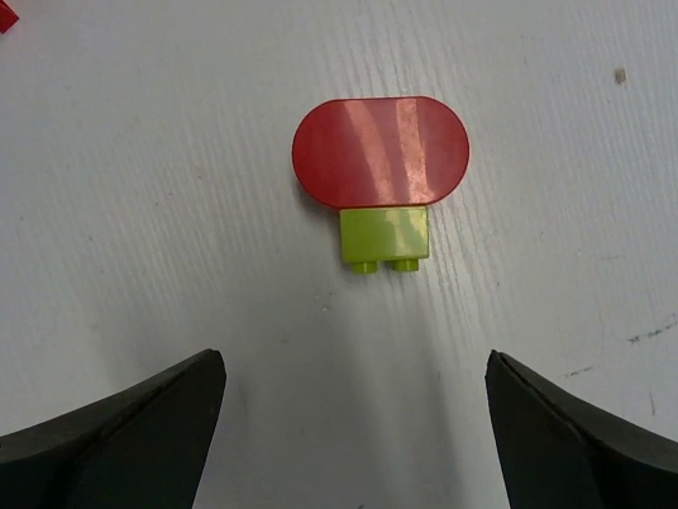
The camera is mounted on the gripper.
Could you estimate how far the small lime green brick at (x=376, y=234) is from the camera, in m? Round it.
approx. 0.18 m

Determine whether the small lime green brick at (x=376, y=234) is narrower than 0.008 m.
no

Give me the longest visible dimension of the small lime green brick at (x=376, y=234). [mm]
approx. 31 mm

